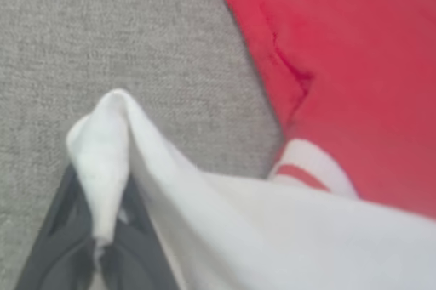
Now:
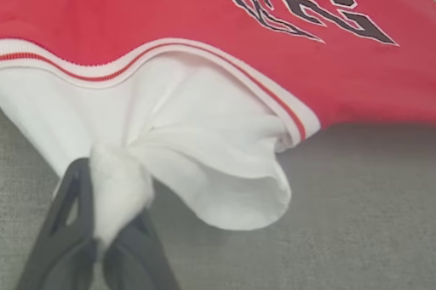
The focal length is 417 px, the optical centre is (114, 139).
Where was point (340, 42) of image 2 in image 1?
out of view
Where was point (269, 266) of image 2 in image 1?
out of view
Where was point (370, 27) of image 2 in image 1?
out of view
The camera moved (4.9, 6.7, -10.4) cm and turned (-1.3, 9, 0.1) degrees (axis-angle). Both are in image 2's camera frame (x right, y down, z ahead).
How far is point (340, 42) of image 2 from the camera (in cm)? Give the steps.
Same point in image 1: out of view, so can't triangulate
Depth ≈ 28.9 cm
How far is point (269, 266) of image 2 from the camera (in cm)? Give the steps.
Same point in image 1: out of view, so can't triangulate
Depth ≈ 18.5 cm
